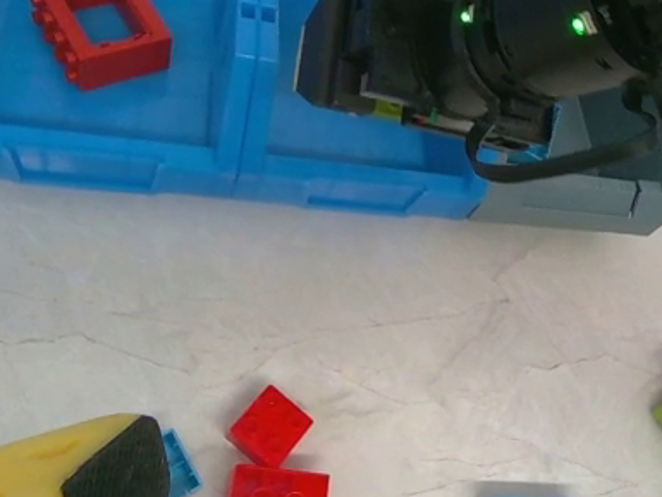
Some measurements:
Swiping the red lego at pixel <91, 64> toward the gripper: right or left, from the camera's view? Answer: Right
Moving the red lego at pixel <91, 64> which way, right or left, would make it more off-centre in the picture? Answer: Left
